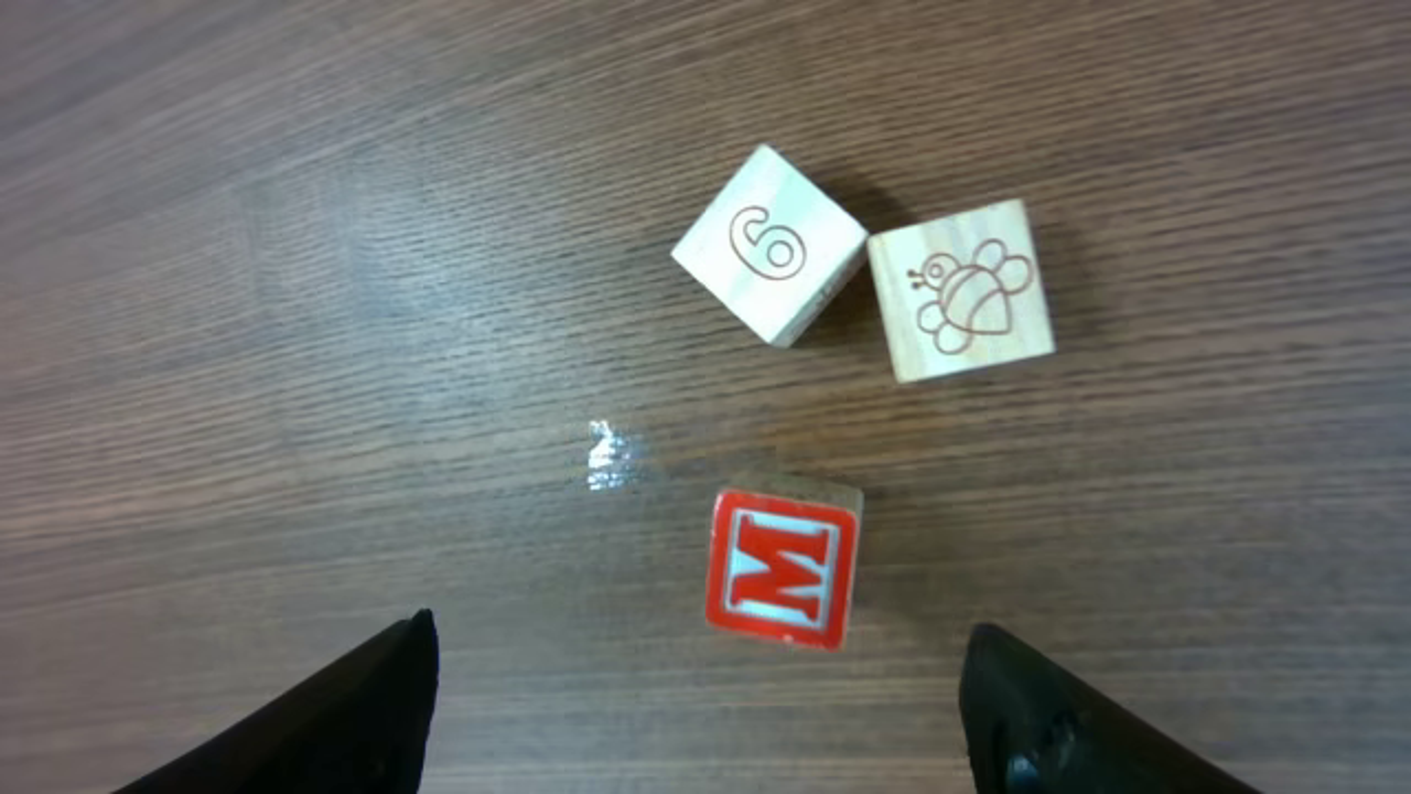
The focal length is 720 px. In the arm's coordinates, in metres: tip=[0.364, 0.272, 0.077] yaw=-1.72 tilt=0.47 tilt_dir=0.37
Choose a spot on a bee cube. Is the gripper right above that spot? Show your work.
Bee cube: pixel (960, 287)
Spot straight below the gripper: (764, 555)
Error right in the image ≈ 0.038 m
Error up in the image ≈ 0.054 m
Image right, in the arm's axes = (cos(yaw), sin(yaw)) = (cos(-1.72), sin(-1.72)) = (-0.149, -0.989)
Image up, in the arm's axes = (-sin(yaw), cos(yaw)) = (0.989, -0.149)
Move = error right × image right + error up × image up = 0.038 × (-0.149, -0.989) + 0.054 × (0.989, -0.149) = (0.048, -0.046) m
Target = tip + move = (0.364, 0.272) + (0.048, -0.046) = (0.412, 0.226) m
Length of the move = √(0.048² + (-0.046)²) = 0.066 m
Lined up (within 0.02 m)? 0.066 ≥ 0.02, so no
